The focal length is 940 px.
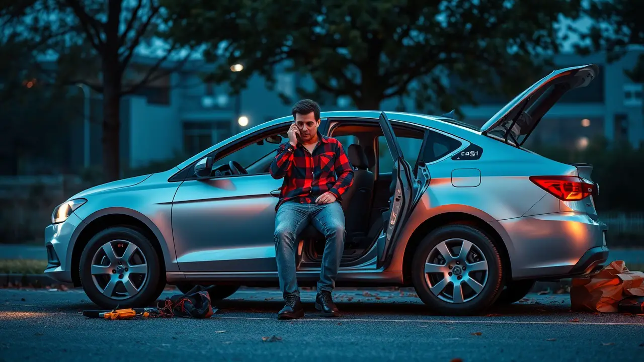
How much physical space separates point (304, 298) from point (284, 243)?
8.20 feet

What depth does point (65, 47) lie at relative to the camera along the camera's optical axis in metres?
23.3

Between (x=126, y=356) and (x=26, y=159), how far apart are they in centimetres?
5895

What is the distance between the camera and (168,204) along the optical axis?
316 inches

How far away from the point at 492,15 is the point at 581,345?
43.9 ft

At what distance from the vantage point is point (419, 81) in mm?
22578

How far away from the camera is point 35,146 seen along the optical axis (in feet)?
198

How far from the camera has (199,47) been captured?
19578 mm

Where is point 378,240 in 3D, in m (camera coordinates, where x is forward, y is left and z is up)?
(7.54, -0.45, -0.48)

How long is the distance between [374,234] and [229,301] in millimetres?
2185

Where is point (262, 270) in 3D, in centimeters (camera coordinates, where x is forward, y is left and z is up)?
(779, 49, -74)

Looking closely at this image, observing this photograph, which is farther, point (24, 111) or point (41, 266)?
point (24, 111)

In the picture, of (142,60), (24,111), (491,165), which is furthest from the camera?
(24,111)

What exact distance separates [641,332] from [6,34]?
18.8 metres

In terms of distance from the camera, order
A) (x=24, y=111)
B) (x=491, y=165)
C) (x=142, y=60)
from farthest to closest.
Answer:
(x=24, y=111) > (x=142, y=60) > (x=491, y=165)

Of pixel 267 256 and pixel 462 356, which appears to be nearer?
pixel 462 356

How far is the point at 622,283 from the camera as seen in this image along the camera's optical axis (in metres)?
7.65

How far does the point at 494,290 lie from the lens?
7281 mm

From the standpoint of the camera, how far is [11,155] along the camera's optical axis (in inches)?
2437

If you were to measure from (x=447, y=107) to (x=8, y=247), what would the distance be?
10760 mm

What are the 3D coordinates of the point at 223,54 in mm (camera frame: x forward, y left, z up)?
(19375, 2035, 2615)

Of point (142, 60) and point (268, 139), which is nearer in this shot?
point (268, 139)

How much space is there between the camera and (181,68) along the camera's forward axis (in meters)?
21.5
